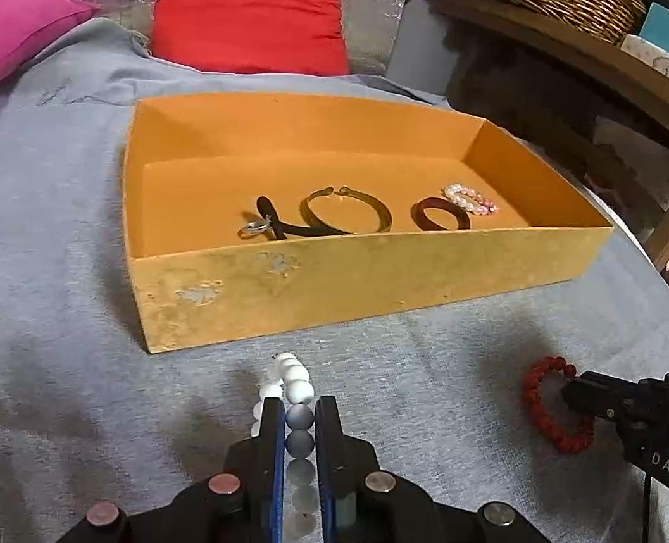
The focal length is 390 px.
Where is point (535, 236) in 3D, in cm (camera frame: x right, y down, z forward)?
(13.1, -2.5, 22.8)

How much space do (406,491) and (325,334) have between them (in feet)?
0.452

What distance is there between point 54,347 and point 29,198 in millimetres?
164

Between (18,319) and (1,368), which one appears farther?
(18,319)

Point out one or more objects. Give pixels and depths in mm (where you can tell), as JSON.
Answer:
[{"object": "white bead bracelet", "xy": [293, 373]}, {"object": "gold bangle", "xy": [345, 200]}, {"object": "brown ring", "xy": [439, 212]}, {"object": "orange box", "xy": [357, 286], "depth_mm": 195}, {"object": "pink-white bead bracelet", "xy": [469, 199]}, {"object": "black band", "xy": [284, 229]}]

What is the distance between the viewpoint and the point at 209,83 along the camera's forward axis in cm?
47.3

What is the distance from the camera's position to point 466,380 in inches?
7.96

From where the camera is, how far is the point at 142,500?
123 millimetres

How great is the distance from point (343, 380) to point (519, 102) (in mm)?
1026

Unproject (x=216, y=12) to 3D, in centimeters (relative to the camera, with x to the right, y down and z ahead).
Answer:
(-21.3, -51.7, 61.3)

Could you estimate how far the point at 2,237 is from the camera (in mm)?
204

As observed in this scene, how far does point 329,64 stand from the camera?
27.94 inches

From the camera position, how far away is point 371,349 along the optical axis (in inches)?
8.04

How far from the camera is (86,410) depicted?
14.3cm

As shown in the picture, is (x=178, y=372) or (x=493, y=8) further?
(x=493, y=8)

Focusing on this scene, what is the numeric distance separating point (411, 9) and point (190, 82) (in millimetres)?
737

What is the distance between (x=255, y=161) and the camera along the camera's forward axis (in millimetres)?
328

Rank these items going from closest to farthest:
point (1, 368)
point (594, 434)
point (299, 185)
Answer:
1. point (1, 368)
2. point (594, 434)
3. point (299, 185)
